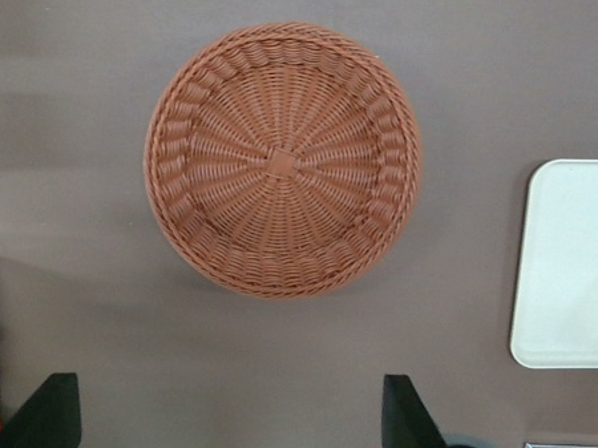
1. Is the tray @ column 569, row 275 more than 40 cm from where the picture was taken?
yep
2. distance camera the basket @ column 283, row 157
around 57.9 cm
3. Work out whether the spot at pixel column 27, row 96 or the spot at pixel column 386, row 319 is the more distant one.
the spot at pixel column 386, row 319
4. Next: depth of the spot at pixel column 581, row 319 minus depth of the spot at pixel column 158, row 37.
around 10.6 cm
